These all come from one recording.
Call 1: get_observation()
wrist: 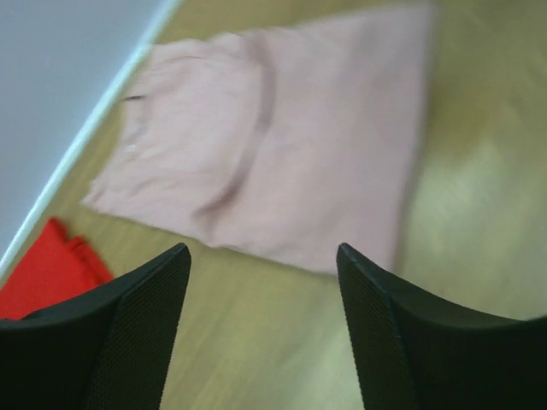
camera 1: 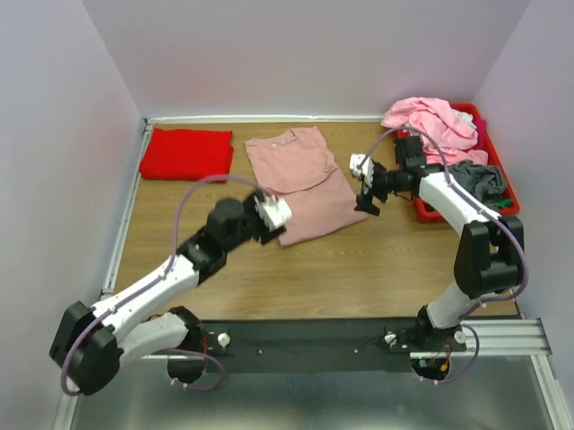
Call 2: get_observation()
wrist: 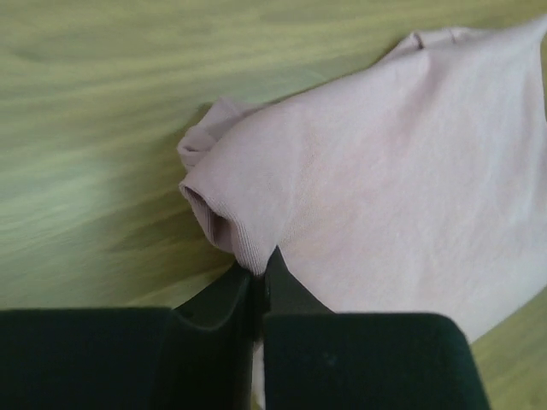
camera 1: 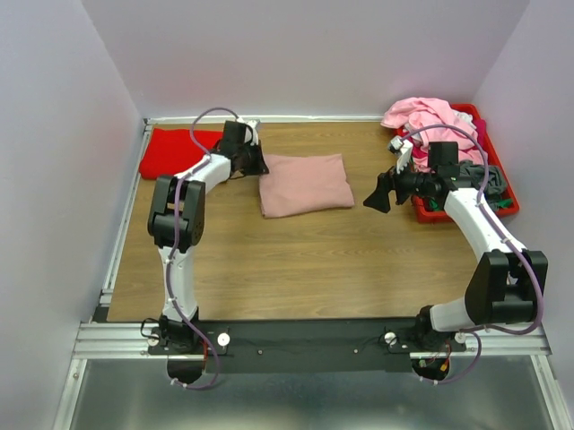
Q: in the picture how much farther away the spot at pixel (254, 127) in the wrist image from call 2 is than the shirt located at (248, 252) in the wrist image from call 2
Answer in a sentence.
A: The difference in camera distance, the spot at pixel (254, 127) in the wrist image from call 2 minus the shirt located at (248, 252) in the wrist image from call 2, is 3.2 centimeters.
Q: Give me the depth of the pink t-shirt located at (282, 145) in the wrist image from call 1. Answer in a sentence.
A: The pink t-shirt located at (282, 145) in the wrist image from call 1 is at a depth of 36.5 centimeters.
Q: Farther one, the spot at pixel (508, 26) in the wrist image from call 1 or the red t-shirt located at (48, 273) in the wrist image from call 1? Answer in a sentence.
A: Checking the spot at pixel (508, 26) in the wrist image from call 1 against the red t-shirt located at (48, 273) in the wrist image from call 1, the farther from the camera turns out to be the red t-shirt located at (48, 273) in the wrist image from call 1.
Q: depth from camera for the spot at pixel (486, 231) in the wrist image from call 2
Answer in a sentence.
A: The spot at pixel (486, 231) in the wrist image from call 2 sits 26.0 centimeters from the camera.
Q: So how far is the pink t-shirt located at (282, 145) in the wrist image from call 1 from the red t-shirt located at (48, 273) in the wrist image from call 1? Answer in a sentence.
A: The red t-shirt located at (48, 273) in the wrist image from call 1 lies at a distance from the pink t-shirt located at (282, 145) in the wrist image from call 1 of about 35.5 centimeters.
